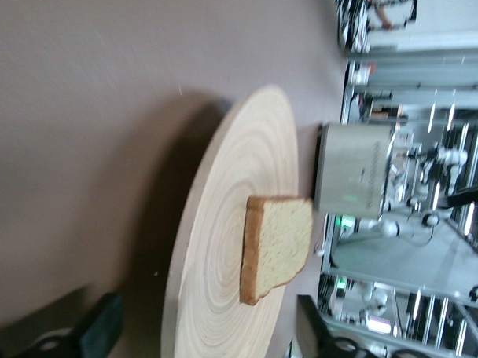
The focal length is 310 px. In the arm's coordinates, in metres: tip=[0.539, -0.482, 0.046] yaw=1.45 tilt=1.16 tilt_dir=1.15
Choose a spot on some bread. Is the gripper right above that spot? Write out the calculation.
Bread: at (277, 230)
Spot straight below the gripper: (141, 279)
Gap right in the image ≈ 0.158 m
Gap up in the image ≈ -0.037 m, ignoring height (the point only appears above the landing spot because of the viewpoint)
Image right, in the arm's axes = (cos(yaw), sin(yaw)) = (cos(1.45), sin(1.45)) = (0.121, 0.993)
Image up, in the arm's axes = (-sin(yaw), cos(yaw)) = (-0.993, 0.121)
Move = gap right × image right + gap up × image up = 0.158 × (0.121, 0.993) + (-0.037) × (-0.993, 0.121) = (0.056, 0.152) m
Target = tip + move = (0.539, -0.482) + (0.056, 0.152) = (0.595, -0.330) m
Length of the move = √(0.056² + 0.152²) = 0.162 m
Lined up (within 0.02 m)? 0.162 ≥ 0.02, so no
